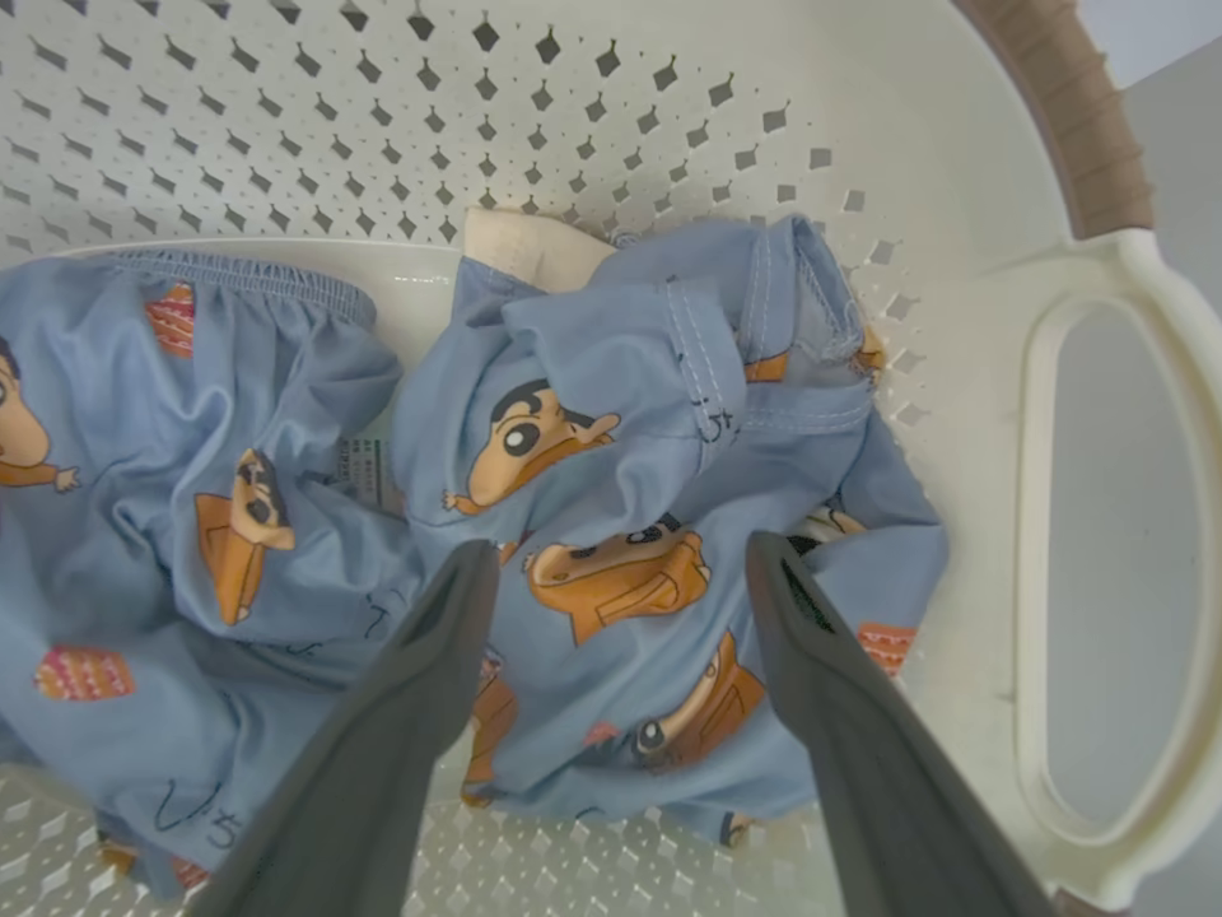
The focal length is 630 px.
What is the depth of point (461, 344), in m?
0.15
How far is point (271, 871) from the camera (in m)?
0.06
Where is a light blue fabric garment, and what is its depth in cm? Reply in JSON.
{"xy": [135, 594], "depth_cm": 13.8}
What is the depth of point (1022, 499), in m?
0.12
